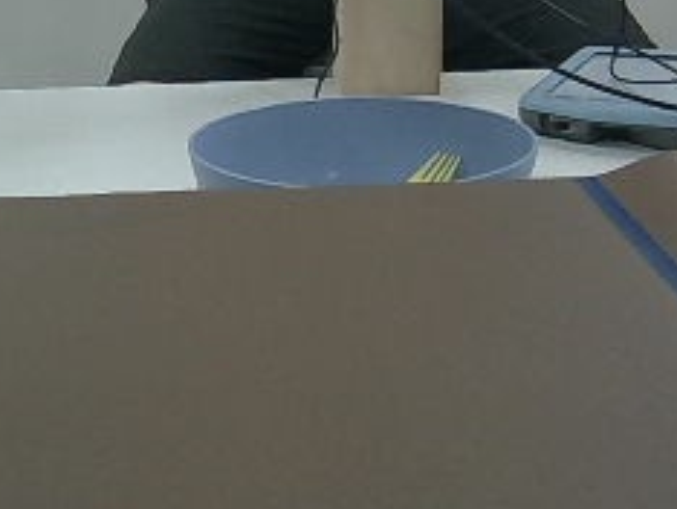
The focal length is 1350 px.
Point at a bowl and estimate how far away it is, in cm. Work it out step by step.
Position in the image: (337, 143)
Opposite edges: (189, 147), (530, 135)
Apparent size = sqrt((530 - 189)**2 + (147 - 135)**2) = 341 px
Actual size ~ 19.7 cm
Depth = focal length * actual size / apparent size = 1350 * 19.7 / 341 = 78.0 cm
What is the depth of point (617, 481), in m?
0.39
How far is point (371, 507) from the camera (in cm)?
38.5
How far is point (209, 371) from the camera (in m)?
0.47
